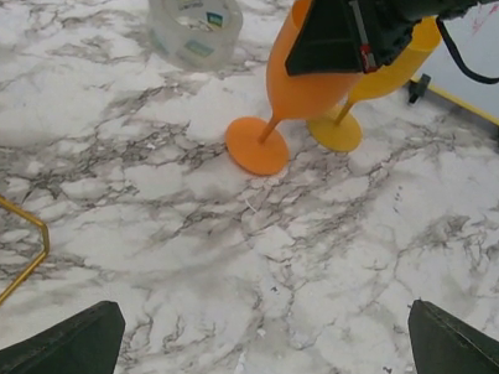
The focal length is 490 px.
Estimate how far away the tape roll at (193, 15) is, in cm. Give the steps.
True size ≈ 10.4 cm
Edge pixels: (150, 22), (242, 22)
Size in pixels = 242 − 150 = 92 px
Distance from the camera = focal length × true size ÷ size in pixels = 490 × 10.4 ÷ 92 = 55.4 cm
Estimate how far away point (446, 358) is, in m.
0.12
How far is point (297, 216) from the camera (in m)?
0.53
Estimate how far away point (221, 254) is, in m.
0.47
